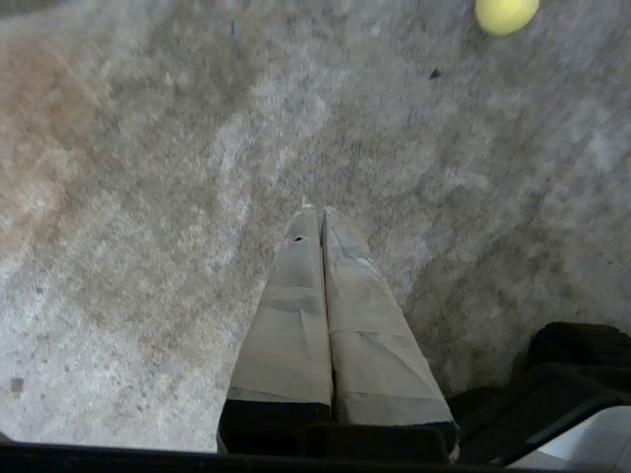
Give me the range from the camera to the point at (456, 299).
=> 56.4 cm
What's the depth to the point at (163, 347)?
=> 54.8 cm
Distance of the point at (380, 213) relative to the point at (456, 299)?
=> 14.9 cm
